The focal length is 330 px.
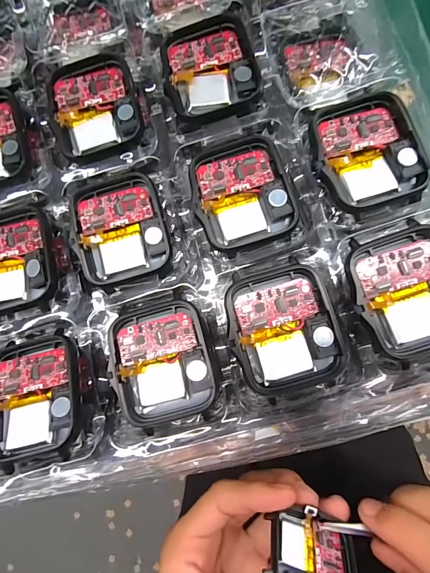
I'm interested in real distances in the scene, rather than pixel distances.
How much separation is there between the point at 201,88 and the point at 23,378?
0.458 feet

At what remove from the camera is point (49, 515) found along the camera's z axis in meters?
0.84

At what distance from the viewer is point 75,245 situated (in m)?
0.13

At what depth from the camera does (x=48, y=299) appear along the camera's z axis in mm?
134

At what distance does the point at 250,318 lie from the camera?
122 mm

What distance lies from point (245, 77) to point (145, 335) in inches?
4.41

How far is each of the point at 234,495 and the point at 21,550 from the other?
3.302 feet

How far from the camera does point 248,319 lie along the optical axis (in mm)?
122

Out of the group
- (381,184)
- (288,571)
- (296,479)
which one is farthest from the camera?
(296,479)

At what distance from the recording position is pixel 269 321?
0.399ft

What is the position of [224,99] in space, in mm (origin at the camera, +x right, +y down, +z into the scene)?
(4, -79, 139)

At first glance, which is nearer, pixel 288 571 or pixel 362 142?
pixel 362 142

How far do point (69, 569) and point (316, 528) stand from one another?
988 mm

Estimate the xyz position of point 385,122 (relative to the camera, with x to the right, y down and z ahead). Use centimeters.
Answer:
(6.6, -6.4, 12.9)

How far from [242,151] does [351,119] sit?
44 mm

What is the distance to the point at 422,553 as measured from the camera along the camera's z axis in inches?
5.67

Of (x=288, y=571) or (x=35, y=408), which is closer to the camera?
(x=35, y=408)

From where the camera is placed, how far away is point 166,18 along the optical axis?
150 millimetres

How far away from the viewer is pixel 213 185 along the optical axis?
0.440 ft

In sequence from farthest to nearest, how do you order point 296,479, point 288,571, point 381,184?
point 296,479
point 288,571
point 381,184

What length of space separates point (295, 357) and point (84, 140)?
0.13 meters

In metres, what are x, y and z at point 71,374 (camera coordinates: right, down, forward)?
(-0.055, 0.034, 0.126)

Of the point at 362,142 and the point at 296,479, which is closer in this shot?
the point at 362,142
